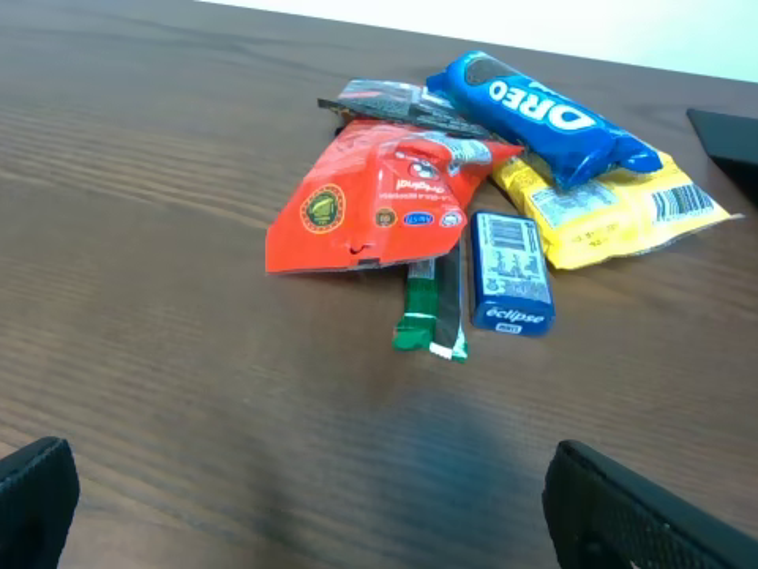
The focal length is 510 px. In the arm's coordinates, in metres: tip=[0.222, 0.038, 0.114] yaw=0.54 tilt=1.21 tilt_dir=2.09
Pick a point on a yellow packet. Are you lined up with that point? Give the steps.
Yellow packet: pixel (610, 218)
Going straight down, the gripper lands: below the image
Offset right in the image ≈ 0.183 m
Offset up in the image ≈ 0.192 m
Image right, in the arm's axes = (cos(yaw), sin(yaw)) = (cos(0.54), sin(0.54)) = (0.858, 0.514)
Image up, in the arm's axes = (-sin(yaw), cos(yaw)) = (-0.514, 0.858)
Move = offset right * image right + offset up * image up = 0.183 * (0.858, 0.514) + 0.192 * (-0.514, 0.858) = (0.058, 0.259) m
Goal = tip + move = (0.222, 0.038) + (0.058, 0.259) = (0.280, 0.297) m
Distance to move = sqrt(0.058^2 + 0.259^2) = 0.265 m
Lined up (within 0.02 m)? 0.265 >= 0.02, so no
